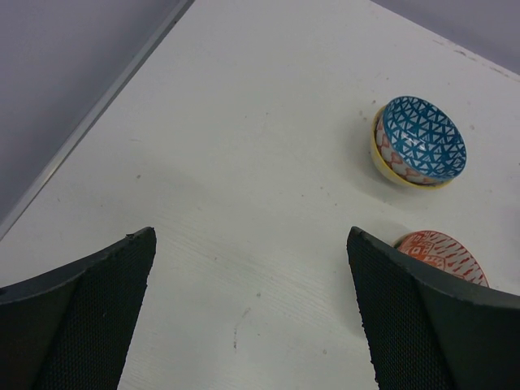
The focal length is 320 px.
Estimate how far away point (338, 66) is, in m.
0.48
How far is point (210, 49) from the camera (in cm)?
44.6
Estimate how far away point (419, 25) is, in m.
0.54
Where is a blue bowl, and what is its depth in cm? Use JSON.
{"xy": [421, 133], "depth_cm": 42.1}
